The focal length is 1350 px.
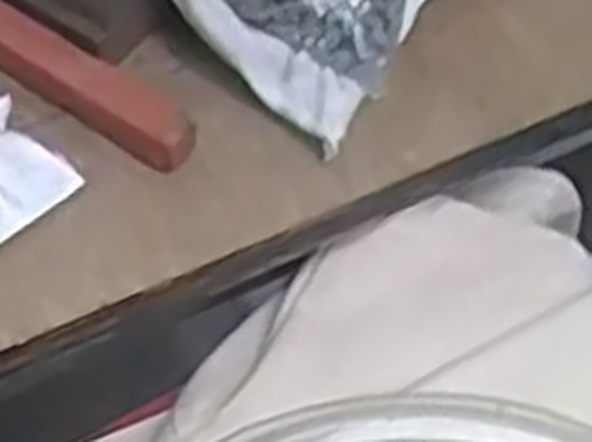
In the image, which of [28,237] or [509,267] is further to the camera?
[509,267]

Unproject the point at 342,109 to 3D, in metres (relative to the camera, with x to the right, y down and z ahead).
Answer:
(0.011, -0.026, 0.322)

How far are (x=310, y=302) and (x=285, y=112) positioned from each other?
0.154ft

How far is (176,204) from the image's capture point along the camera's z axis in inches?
12.28

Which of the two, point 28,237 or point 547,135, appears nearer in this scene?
point 28,237

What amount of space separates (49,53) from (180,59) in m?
0.034

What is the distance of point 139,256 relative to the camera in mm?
301

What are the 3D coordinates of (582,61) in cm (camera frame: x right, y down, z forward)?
(7.1, -4.0, 34.8)

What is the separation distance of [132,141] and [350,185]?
0.170ft

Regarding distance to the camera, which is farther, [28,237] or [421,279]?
[421,279]

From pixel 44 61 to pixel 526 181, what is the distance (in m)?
0.134

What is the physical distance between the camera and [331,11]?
32.5cm

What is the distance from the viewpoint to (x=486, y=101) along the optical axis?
0.334m

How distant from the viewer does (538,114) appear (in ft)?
1.102

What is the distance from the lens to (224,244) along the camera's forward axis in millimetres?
302

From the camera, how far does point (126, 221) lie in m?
0.308

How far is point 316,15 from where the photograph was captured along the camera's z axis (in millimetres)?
326

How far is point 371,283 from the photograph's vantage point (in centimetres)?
33.6

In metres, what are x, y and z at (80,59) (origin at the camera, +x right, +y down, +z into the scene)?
(-0.051, -0.038, 0.314)

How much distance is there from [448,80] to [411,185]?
0.096 ft
